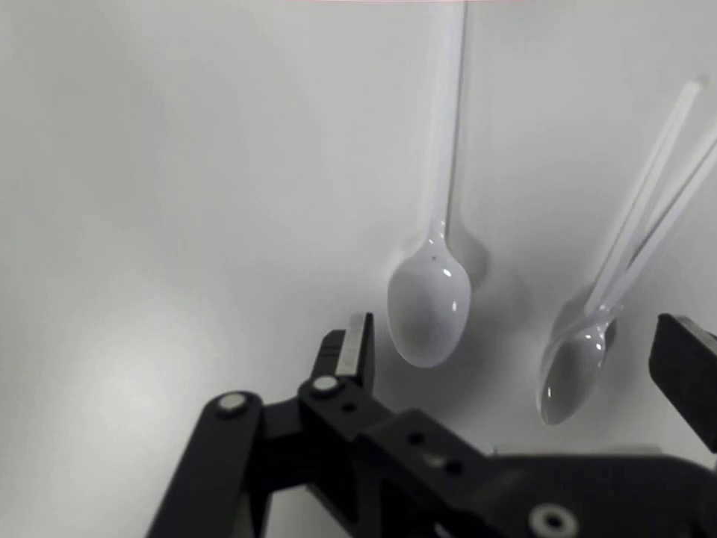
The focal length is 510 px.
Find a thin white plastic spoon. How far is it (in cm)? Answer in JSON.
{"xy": [644, 202], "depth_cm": 21.6}
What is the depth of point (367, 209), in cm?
21.1
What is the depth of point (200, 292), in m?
0.227
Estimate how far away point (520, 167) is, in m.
0.205
